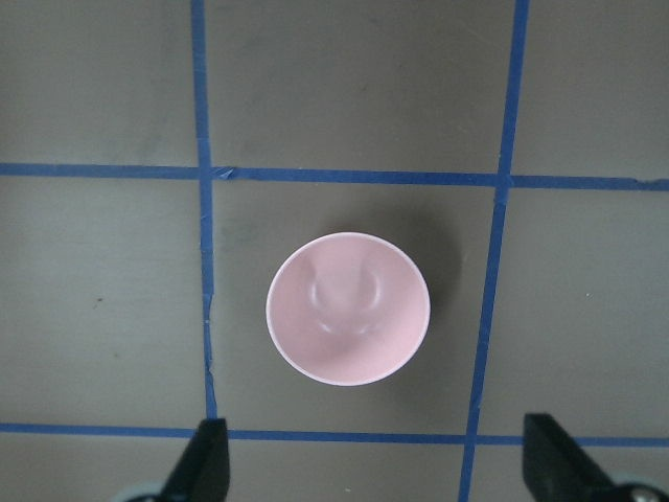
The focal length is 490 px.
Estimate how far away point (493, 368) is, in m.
0.43
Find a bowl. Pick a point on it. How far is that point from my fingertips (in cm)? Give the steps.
Where the fingertips would meet: at (372, 427), depth ≈ 16.0 cm
Bowl: at (349, 298), depth ≈ 40.5 cm
Ahead = object depth − fingertip depth = 40.5 − 16.0 = 24.5 cm
Right of the fingertips ≈ -0.1 cm
Down from the fingertips ≈ -1.9 cm
Total distance = √(ahead² + right² + down²) = √(24.5² + (-0.1)² + (-1.9)²) = 24.6 cm
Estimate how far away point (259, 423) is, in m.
0.44
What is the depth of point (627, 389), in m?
0.43
